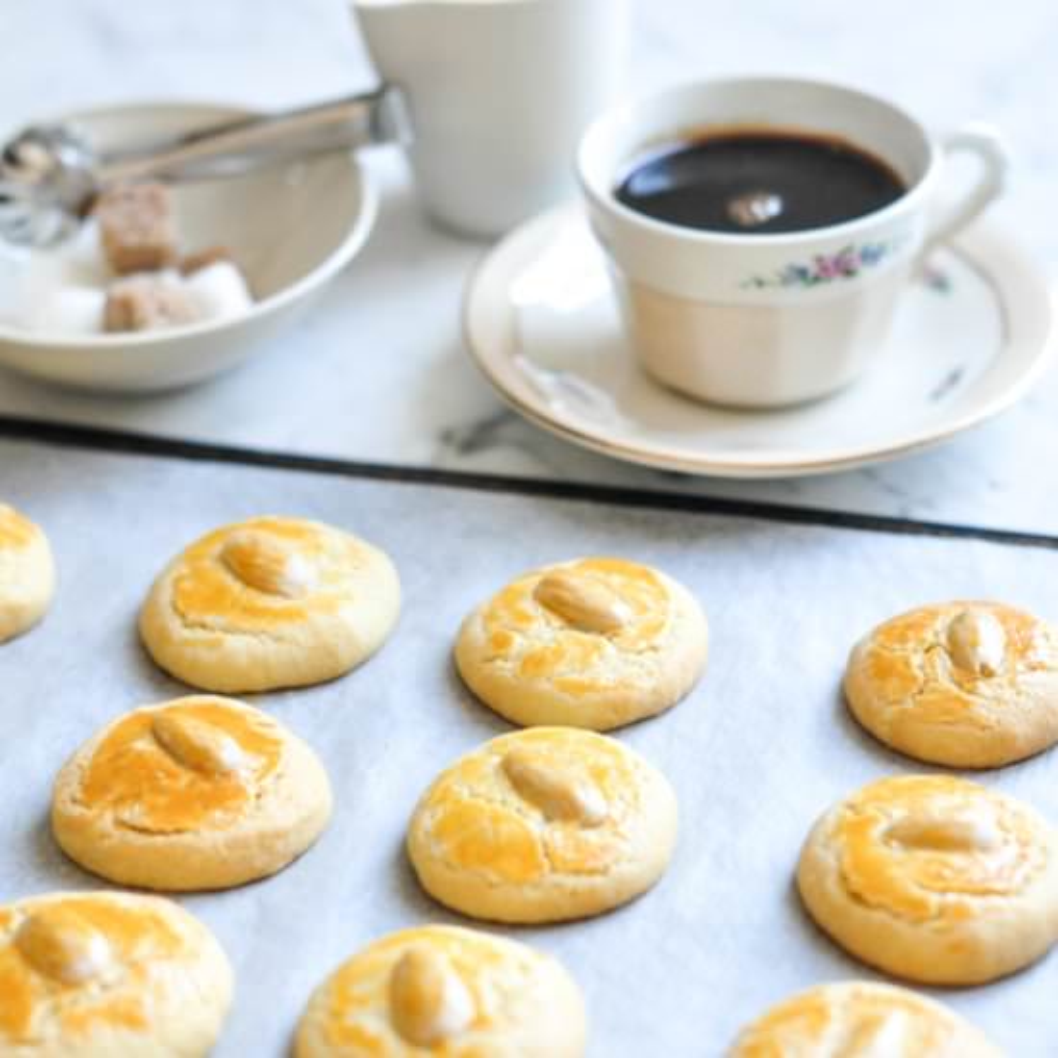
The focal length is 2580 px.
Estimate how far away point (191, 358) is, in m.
0.627
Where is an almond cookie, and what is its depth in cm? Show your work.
Pixel: (189, 797)
Edge pixels: (52, 808), (329, 785)
Size in the image = sqrt((329 - 52)**2 + (808 - 785)**2) = 278 px
Actual size ~ 5.6 cm
Distance = focal length * actual size / size in the image = 2580 * 5.6 / 278 = 52.0 cm
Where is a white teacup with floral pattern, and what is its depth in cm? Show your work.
Pixel: (770, 277)
Edge pixels: (616, 285), (1005, 170)
Size in the image = sqrt((1005 - 616)**2 + (285 - 170)**2) = 406 px
Actual size ~ 9.5 cm
Distance = focal length * actual size / size in the image = 2580 * 9.5 / 406 = 60.4 cm
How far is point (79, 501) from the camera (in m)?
0.620
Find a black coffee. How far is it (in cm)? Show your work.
Pixel: (758, 181)
Edge pixels: (620, 185), (901, 181)
Size in the image = sqrt((901 - 620)**2 + (185 - 181)**2) = 281 px
Actual size ~ 6.7 cm
Distance = focal length * actual size / size in the image = 2580 * 6.7 / 281 = 61.5 cm
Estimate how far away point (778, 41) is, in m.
0.802
